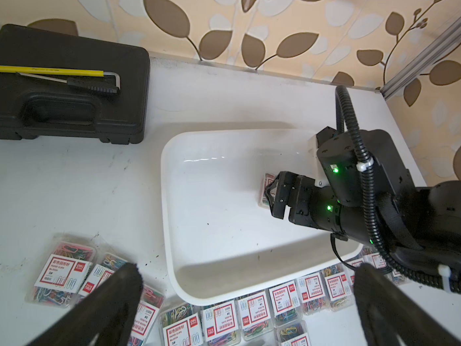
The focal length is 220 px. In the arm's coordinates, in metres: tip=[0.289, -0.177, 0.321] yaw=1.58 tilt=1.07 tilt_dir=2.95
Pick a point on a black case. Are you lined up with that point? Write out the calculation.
Black case: at (11, 106)
Where the gripper would land, going straight down: (183, 291)
Error right in the picture ≈ -0.280 m
Error up in the picture ≈ 0.216 m
Picture right, in the arm's axes = (cos(yaw), sin(yaw)) = (cos(1.58), sin(1.58)) = (-0.009, 1.000)
Picture up, in the arm's axes = (-sin(yaw), cos(yaw)) = (-1.000, -0.009)
Move = error right × picture right + error up × picture up = -0.280 × (-0.009, 1.000) + 0.216 × (-1.000, -0.009) = (-0.213, -0.282) m
Target = tip + move = (0.289, -0.177) + (-0.213, -0.282) = (0.076, -0.459) m
Distance to move = √((-0.213)² + (-0.282)²) = 0.353 m
Lined up (within 0.02 m)? 0.353 ≥ 0.02, so no
